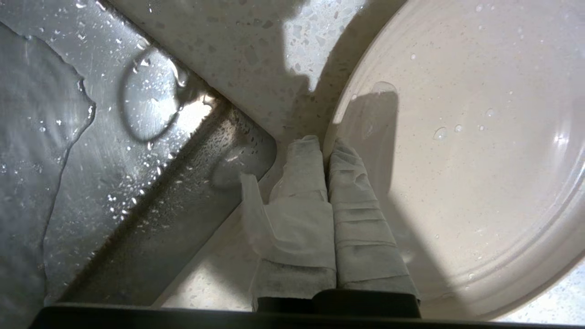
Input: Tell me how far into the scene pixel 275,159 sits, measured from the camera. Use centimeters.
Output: Pixel 275,159 sits 14.4 centimetres from the camera.
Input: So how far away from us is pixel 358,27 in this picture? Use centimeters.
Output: Along the camera's viewing axis, pixel 358,27 is 13.6 centimetres out.
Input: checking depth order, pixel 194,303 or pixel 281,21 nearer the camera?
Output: Pixel 194,303 and pixel 281,21 differ in depth, and the closer of them is pixel 281,21.
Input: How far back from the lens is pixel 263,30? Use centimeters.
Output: Pixel 263,30 lies at roughly 13.0 centimetres from the camera.
